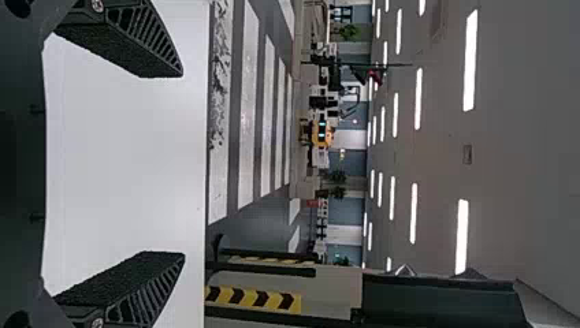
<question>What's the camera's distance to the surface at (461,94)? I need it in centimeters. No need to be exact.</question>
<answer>Approx. 404 cm.</answer>
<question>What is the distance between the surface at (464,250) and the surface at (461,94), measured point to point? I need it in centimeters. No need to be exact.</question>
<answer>Approx. 208 cm.</answer>
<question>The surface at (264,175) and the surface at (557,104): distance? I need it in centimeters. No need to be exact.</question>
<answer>Approx. 319 cm.</answer>
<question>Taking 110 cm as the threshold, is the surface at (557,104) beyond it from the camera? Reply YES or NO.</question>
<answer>YES.</answer>
